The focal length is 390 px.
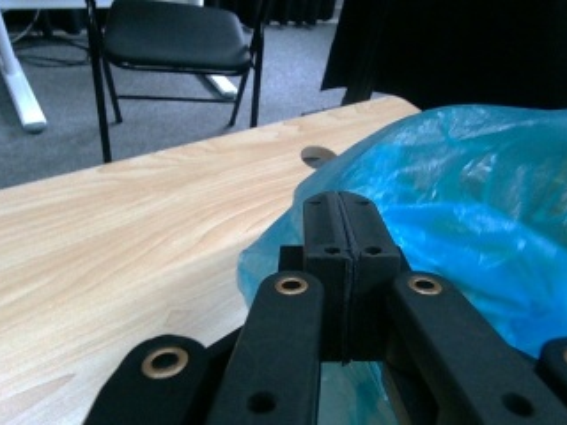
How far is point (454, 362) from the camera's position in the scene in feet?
0.174

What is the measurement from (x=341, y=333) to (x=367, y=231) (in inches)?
0.97

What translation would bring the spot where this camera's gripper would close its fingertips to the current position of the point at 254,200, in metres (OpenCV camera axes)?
(-0.044, -0.019, 0.286)

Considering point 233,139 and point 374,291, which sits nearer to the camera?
point 374,291

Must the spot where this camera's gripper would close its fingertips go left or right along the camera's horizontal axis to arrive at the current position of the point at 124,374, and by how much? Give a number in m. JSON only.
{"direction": "left", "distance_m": 0.037}

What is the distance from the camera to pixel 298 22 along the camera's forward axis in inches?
95.58

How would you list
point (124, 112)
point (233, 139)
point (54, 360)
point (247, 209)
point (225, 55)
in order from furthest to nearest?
point (124, 112), point (225, 55), point (233, 139), point (247, 209), point (54, 360)

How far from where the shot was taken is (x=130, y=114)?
148.7cm

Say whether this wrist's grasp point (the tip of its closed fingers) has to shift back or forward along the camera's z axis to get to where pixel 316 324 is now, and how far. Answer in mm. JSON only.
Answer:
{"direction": "back", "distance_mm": 50}

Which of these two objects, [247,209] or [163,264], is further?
[247,209]

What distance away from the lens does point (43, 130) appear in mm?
1346

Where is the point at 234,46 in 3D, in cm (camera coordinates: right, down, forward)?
(-13.3, -45.5, 106.2)

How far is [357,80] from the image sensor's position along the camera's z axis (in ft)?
4.937

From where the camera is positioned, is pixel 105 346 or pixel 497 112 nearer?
pixel 497 112

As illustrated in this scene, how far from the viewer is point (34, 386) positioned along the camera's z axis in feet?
0.806

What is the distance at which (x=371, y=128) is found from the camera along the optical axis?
548 mm

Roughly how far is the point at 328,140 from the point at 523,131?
0.330m

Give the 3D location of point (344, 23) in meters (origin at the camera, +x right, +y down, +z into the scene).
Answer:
(0.219, -0.674, 1.361)

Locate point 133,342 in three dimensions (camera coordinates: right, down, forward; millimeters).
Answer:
(-106, 92, 276)

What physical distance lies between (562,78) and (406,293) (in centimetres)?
135.0

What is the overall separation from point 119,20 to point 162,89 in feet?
1.921

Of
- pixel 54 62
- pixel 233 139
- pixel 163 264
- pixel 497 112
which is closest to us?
pixel 497 112

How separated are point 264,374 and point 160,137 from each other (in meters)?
1.469

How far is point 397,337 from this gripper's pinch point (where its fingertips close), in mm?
43

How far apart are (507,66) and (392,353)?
55.47 inches

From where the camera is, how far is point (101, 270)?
0.312 meters

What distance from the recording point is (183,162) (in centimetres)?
42.3
